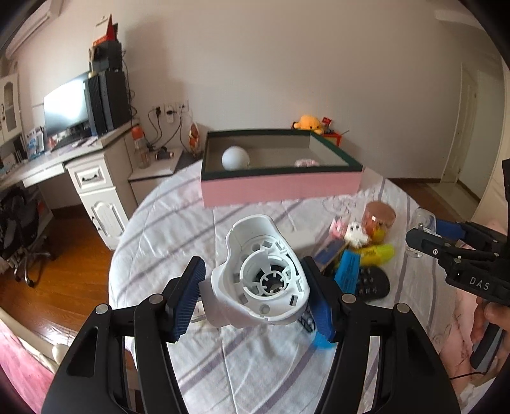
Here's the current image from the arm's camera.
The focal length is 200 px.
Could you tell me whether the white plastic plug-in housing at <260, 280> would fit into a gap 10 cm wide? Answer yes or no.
yes

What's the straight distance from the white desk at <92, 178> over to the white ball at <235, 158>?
I'd say 91.4 cm.

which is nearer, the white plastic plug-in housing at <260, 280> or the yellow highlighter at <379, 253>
The white plastic plug-in housing is closest.

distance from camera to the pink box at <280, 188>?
It's 29.9 cm away.

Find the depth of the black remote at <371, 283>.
Maybe 17.0 cm.

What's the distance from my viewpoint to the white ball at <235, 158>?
Depth: 30.1 cm.

